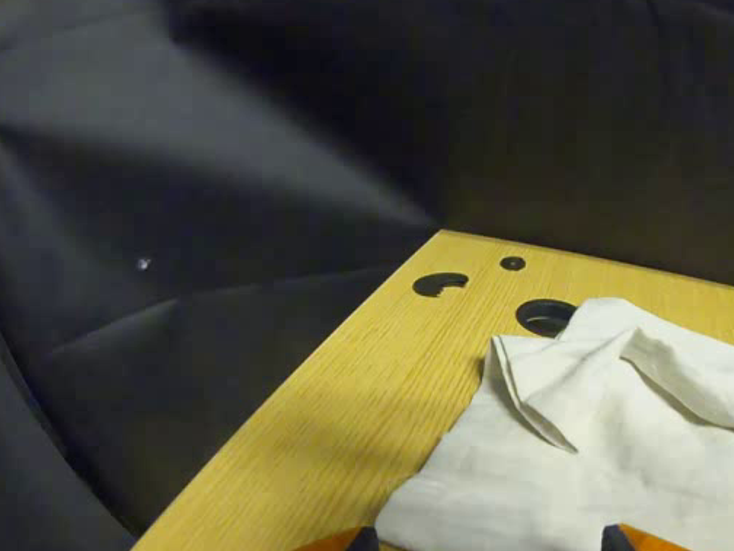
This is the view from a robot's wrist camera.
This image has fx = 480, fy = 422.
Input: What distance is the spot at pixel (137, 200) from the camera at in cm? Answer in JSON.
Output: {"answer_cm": 43.6}
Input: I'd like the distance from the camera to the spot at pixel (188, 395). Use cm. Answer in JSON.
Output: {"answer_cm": 46.8}
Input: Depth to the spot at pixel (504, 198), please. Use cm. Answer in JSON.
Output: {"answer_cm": 41.4}
